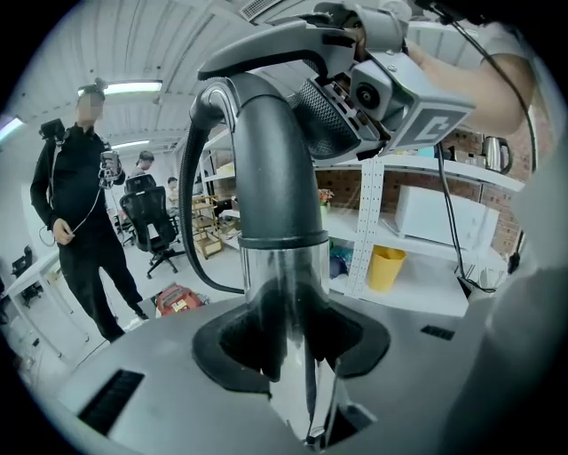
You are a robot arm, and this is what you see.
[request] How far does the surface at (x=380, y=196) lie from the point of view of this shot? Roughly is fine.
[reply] 58 cm.
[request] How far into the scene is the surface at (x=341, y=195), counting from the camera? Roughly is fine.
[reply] 131 cm.
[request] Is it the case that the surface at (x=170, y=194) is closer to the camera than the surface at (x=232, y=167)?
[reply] No.
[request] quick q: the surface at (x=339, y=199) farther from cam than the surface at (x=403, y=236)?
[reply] Yes.
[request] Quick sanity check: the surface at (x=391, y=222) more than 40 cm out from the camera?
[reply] Yes.
